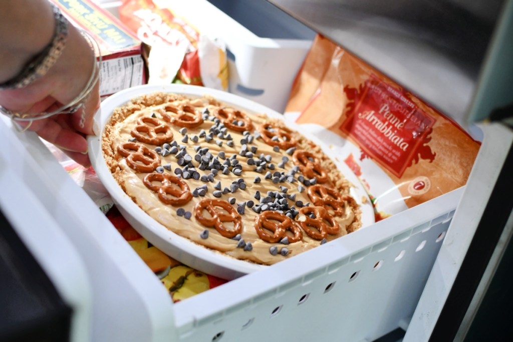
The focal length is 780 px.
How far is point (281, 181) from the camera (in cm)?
68.2
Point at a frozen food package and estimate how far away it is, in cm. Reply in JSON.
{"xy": [379, 130], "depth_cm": 73.0}
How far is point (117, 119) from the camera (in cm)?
67.9
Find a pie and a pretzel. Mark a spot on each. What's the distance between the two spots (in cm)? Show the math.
Pie: at (227, 176), depth ≈ 66.7 cm
Pretzel: at (169, 188), depth ≈ 61.9 cm
Gap across the image ≈ 4.5 cm
Depth gap = 66.7 - 61.9 = 4.8 cm
Straight-line distance = √(gap across the image² + depth gap²) = √(4.5² + 4.8²) = 6.6 cm
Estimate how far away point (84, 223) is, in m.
0.486
